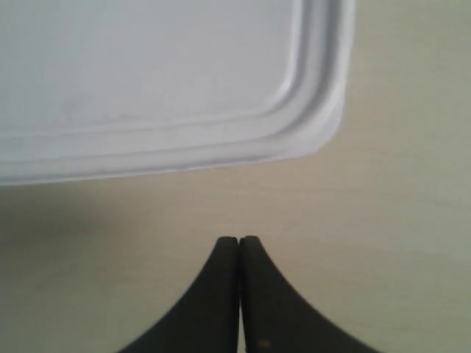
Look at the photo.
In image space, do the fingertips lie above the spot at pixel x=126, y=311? Yes
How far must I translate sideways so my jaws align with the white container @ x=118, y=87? Left: 5.6 centimetres
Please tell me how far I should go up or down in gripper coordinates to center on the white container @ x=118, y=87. Up: 4.6 centimetres
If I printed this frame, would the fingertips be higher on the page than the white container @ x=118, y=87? No
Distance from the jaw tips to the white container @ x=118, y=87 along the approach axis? 7.5 centimetres
